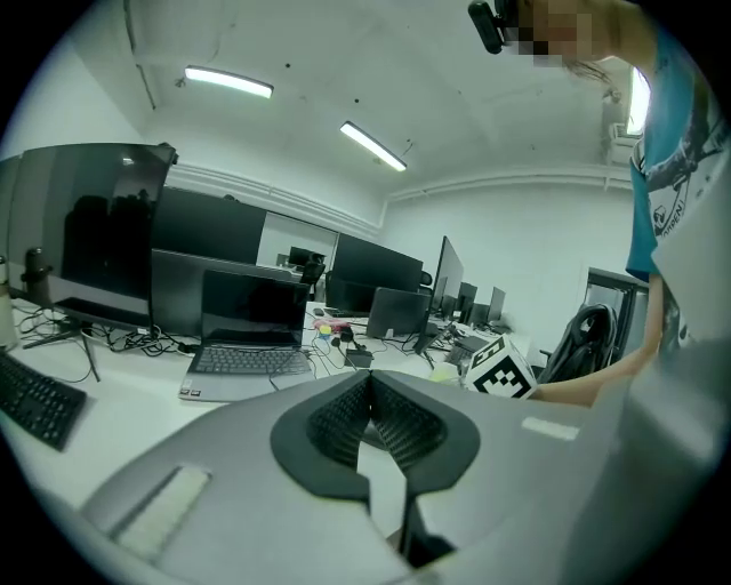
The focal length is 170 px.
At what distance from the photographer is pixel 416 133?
203.7cm

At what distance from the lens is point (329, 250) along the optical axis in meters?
3.639

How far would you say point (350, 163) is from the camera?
9.872ft

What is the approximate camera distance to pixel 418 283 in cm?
108.1

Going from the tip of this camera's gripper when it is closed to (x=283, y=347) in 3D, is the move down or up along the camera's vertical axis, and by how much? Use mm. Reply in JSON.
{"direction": "down", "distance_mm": 136}

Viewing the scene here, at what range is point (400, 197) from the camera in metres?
3.443

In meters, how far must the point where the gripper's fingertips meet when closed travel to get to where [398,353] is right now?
0.635

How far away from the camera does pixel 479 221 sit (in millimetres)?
2314

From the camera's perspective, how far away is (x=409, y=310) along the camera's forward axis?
2.868ft

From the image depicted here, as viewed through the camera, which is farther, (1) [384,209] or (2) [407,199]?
(1) [384,209]

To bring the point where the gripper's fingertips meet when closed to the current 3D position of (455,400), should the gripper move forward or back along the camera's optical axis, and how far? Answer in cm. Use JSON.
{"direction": "back", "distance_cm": 5.0}

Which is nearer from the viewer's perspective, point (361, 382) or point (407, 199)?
point (361, 382)

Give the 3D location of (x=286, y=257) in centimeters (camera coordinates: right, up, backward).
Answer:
(-145.6, 54.8, -287.9)

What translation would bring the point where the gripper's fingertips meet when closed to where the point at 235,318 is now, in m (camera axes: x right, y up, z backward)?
(-0.386, -0.033, -0.310)

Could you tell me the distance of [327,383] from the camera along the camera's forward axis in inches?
3.34

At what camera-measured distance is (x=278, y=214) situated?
2846 millimetres

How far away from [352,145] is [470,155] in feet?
6.529

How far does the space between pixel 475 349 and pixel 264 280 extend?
1.087m

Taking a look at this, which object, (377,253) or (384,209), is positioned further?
(384,209)

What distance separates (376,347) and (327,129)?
3.298 meters

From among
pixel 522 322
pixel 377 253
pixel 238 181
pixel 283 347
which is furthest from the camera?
pixel 238 181

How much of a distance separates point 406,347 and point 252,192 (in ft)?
10.336

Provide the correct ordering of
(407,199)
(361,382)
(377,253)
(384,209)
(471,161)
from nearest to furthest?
(361,382)
(377,253)
(471,161)
(407,199)
(384,209)

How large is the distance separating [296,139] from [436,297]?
140.03 inches

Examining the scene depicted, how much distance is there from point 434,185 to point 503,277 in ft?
6.441

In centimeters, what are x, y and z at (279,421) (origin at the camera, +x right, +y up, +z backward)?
(-3.1, -4.7, -4.8)

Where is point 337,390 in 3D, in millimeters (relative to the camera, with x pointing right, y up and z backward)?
(-15, -51, -77)
